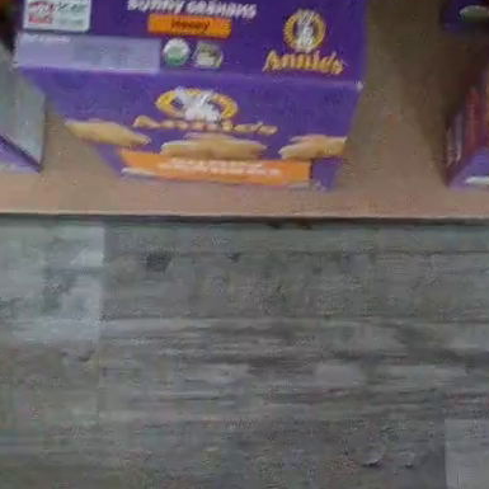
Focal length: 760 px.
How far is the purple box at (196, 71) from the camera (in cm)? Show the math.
Physical span ≈ 13.4 cm
Endpoints: (16, 63), (361, 79)
Span in pixels = √((361 − 16)² + (79 − 63)²) = 345 px
Depth = focal length × physical span ÷ span in pixels = 760 × 13.4 ÷ 345 = 29.5 cm
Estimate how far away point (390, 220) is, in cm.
51.2
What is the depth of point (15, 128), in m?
0.441
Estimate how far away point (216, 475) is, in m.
0.543
